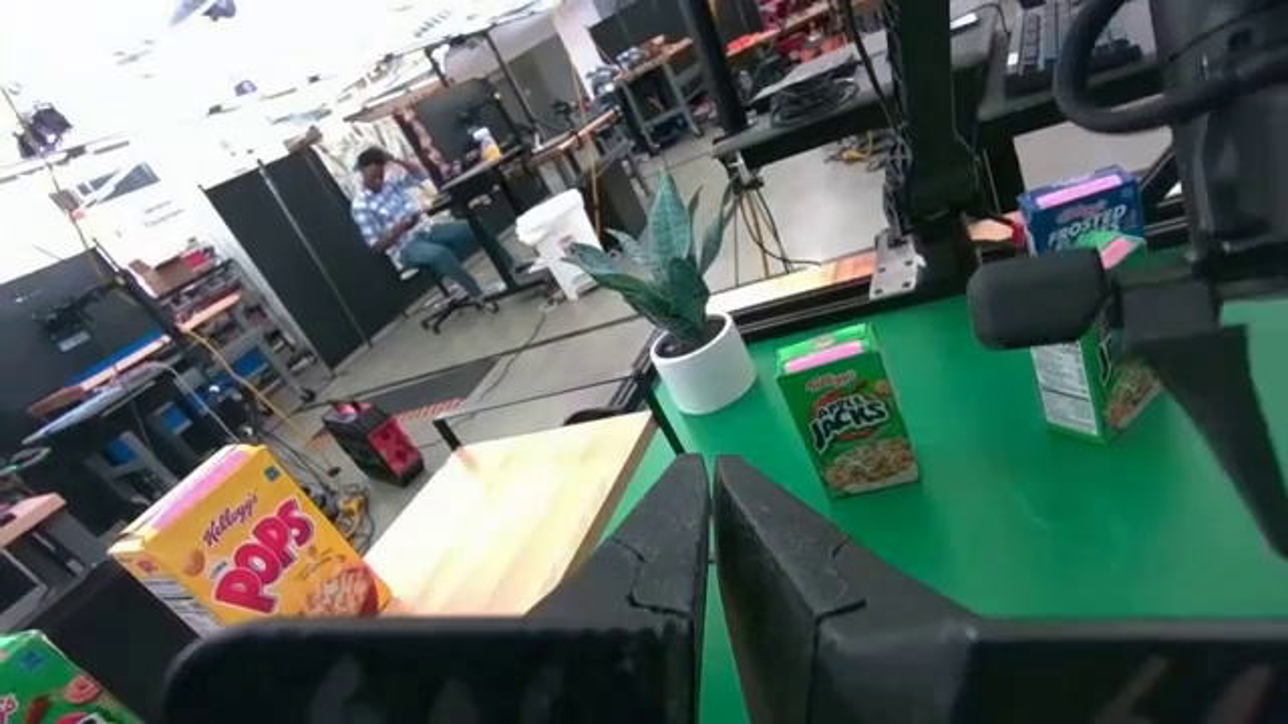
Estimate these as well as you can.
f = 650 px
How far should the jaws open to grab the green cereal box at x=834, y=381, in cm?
6.9 cm.
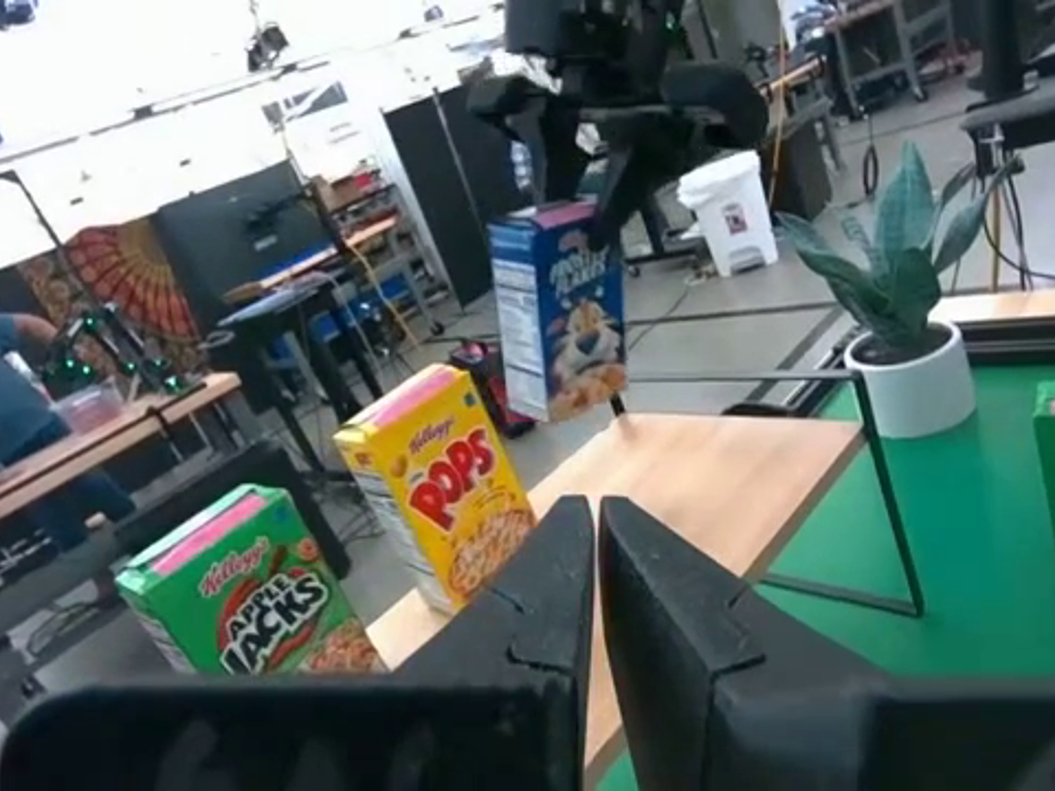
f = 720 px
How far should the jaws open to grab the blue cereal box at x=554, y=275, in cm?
7.8 cm.
